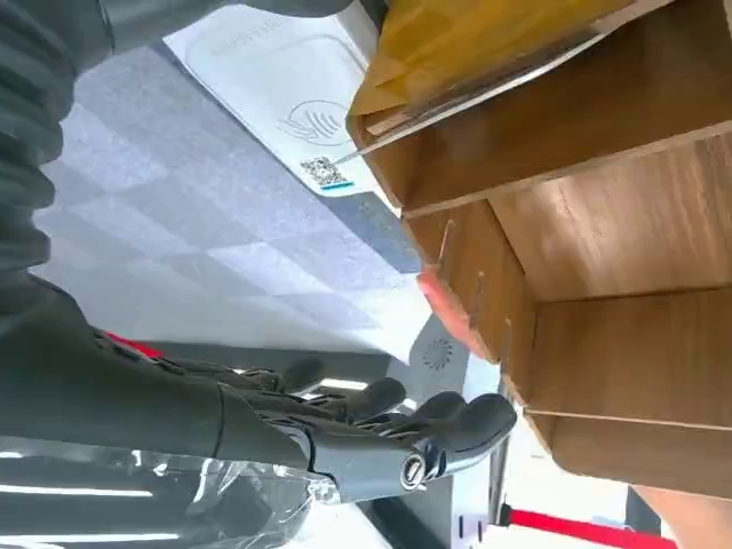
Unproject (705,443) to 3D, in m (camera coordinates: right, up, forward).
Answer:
(0.134, -0.067, 0.188)

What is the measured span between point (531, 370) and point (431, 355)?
48.59 inches

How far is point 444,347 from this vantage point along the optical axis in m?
1.42

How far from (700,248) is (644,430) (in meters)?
0.08

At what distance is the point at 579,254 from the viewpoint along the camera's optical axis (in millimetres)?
208

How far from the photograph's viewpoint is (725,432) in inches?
7.32

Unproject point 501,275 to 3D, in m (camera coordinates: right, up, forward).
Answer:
(0.058, 0.000, 0.211)

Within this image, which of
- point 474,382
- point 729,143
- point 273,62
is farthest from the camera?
point 474,382

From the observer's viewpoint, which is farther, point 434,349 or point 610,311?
point 434,349

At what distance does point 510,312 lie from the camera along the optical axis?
8.39 inches

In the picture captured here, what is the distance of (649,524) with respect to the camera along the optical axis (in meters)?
2.90

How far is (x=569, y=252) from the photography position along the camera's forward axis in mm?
209

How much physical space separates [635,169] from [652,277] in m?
0.05

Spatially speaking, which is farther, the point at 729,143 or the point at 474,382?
the point at 474,382

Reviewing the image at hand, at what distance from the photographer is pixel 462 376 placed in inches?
52.58

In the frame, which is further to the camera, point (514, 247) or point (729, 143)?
point (514, 247)

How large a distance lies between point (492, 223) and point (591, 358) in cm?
7.2

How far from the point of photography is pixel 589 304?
22.1 centimetres

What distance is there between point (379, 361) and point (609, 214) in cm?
356.4

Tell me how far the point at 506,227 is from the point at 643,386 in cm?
8.4

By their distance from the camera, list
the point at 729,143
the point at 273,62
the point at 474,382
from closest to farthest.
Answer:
the point at 729,143
the point at 273,62
the point at 474,382

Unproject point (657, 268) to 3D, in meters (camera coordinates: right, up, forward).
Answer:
(0.119, 0.003, 0.196)

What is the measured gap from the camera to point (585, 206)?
19.0 cm
